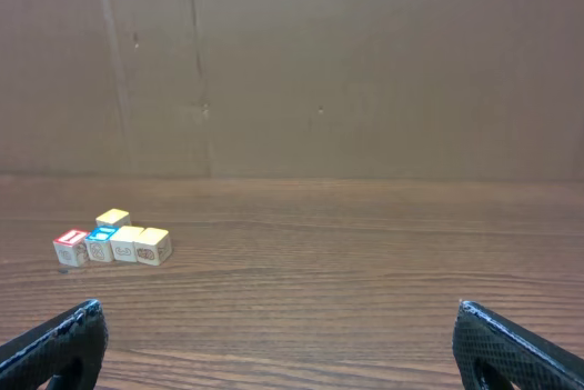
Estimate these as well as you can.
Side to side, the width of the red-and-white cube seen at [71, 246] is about 1.4 in.
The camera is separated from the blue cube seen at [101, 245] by 16.4 in.
